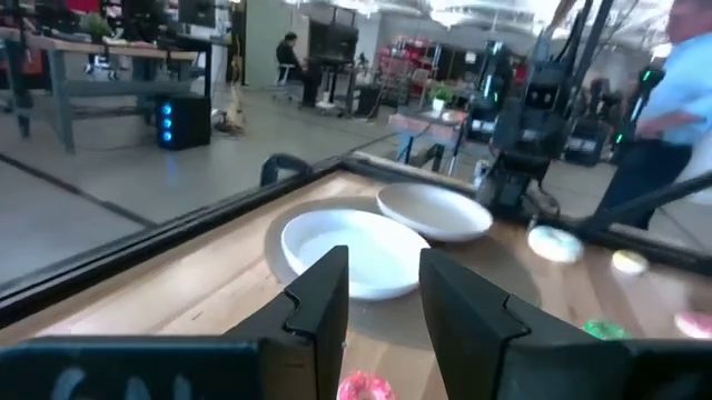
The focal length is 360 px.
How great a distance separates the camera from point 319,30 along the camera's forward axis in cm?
453.2

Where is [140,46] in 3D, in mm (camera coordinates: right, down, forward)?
(-1792, -1301, 2933)

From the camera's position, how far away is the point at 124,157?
10.111 ft

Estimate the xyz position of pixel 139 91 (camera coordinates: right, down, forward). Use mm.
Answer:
(-2098, -1079, 3421)

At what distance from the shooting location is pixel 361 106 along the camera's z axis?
4.73 m

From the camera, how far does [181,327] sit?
330 mm

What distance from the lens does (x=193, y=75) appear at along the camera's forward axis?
378.1 centimetres

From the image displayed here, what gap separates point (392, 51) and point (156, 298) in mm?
4412

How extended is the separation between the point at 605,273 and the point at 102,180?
10.017 ft

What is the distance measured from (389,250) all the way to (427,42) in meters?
4.09

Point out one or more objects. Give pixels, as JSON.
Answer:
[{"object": "small red donut", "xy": [366, 388]}]

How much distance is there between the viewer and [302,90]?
5176mm

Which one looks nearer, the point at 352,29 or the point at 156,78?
the point at 156,78

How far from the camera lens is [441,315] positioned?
89 mm

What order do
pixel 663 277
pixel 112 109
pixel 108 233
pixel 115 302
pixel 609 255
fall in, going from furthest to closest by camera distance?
pixel 112 109 > pixel 108 233 > pixel 609 255 > pixel 663 277 > pixel 115 302

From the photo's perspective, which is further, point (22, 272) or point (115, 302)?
point (22, 272)

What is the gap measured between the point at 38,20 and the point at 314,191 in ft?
10.26

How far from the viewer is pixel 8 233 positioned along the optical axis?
186.2 cm
